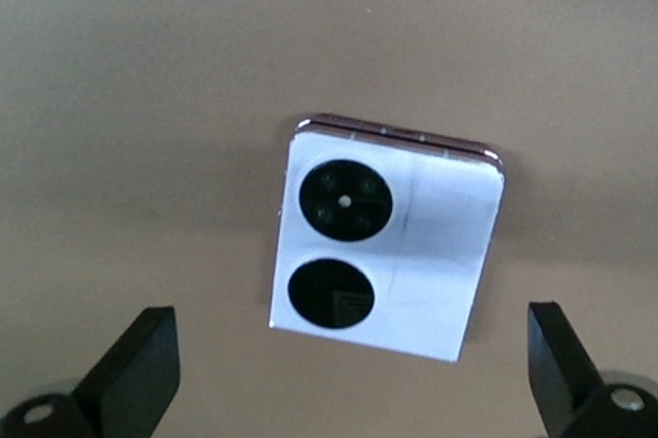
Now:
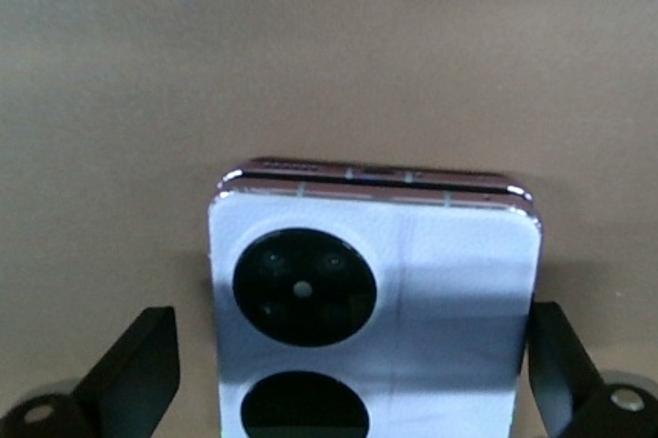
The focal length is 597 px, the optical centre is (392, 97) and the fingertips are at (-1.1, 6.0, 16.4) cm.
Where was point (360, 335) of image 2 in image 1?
[377, 238]
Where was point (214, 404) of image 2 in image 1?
[267, 281]
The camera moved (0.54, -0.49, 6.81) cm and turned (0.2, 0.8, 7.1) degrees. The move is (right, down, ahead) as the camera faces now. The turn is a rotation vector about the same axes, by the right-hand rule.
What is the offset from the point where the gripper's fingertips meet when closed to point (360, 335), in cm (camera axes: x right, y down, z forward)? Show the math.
In image 1: (377, 238)
Lens distortion: small
Corrected for the turn = (377, 238) rotated by (-0.2, -0.8, -7.1) degrees = (386, 242)
Disparity in y = 242 − 335 = -93 px
Pixels from centre = 242 − 97 = 145 px
Depth = (focal length × move down − pixels from centre × move ahead) / disparity = (597 × (-0.49) − 145 × 6.81) / (-93) = (-292.53 − 987.45) / (-93) = -1279.98 / (-93) = 13.8 cm
Right of the camera = (x − centre x) × depth / focal length = (360 − 392) × 13.8 / 597 = -0.7 cm
Down from the camera = (y − centre y) × depth / focal length = (335 − 97) × 13.8 / 597 = 5.5 cm
From the fingertips = (right, down, depth) − fingertips = (-0.7, 5.5, 13.8) − (-1.1, 6.0, 16.4) = (0.4, -0.5, -2.6) cm
Between the fingers? maybe
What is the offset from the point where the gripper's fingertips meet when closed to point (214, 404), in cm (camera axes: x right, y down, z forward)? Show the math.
In image 1: (267, 281)
Lens distortion: small
Corrected for the turn = (267, 281) rotated by (-0.2, -0.8, -7.1) degrees = (282, 298)
Disparity in y = 298 − 404 = -106 px
Pixels from centre = 298 − 97 = 201 px
Depth = (focal length × move down − pixels from centre × move ahead) / disparity = (597 × (-0.49) − 201 × 6.81) / (-106) = (-292.53 − 1368.81) / (-106) = -1661.34 / (-106) = 15.7 cm
Right of the camera = (x − centre x) × depth / focal length = (214 − 392) × 15.7 / 597 = -4.7 cm
Down from the camera = (y − centre y) × depth / focal length = (404 − 97) × 15.7 / 597 = 8.1 cm
From the fingertips = (right, down, depth) − fingertips = (-4.7, 8.1, 15.7) − (-1.1, 6.0, 16.4) = (-3.6, 2.1, -0.7) cm
Between the fingers? no
